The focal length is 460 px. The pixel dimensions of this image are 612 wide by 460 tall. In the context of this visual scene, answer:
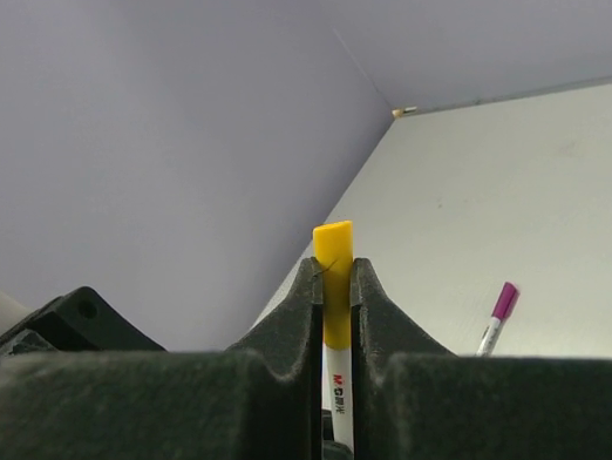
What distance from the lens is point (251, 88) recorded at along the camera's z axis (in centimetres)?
74.4

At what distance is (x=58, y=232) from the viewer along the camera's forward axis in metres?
0.611

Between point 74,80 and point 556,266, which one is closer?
point 556,266

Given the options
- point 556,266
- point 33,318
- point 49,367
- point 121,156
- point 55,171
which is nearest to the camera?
point 49,367

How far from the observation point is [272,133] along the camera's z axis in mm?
772

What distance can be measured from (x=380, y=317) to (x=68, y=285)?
62.3 centimetres

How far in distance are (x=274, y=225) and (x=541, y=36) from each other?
0.493 meters

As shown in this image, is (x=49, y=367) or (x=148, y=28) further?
(x=148, y=28)

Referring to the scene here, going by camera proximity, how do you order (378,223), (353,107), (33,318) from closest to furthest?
(33,318), (378,223), (353,107)

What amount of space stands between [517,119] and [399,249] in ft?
0.837

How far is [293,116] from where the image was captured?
2.602 feet

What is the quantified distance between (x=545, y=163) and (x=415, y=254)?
0.196 m

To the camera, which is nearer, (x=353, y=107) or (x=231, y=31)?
(x=231, y=31)

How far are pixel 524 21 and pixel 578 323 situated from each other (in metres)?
0.426

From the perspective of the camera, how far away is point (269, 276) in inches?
31.15

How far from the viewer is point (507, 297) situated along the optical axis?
450 millimetres

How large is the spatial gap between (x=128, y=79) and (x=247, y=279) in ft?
1.141

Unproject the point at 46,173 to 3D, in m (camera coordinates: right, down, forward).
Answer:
(-0.325, -0.072, 0.599)

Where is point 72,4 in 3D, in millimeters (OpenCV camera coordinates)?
(-296, -286, 596)

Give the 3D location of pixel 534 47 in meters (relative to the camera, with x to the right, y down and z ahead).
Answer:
(0.323, -0.259, 0.621)

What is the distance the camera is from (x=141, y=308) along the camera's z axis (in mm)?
679

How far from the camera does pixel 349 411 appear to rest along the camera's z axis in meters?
0.152

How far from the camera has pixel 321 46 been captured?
2.667ft
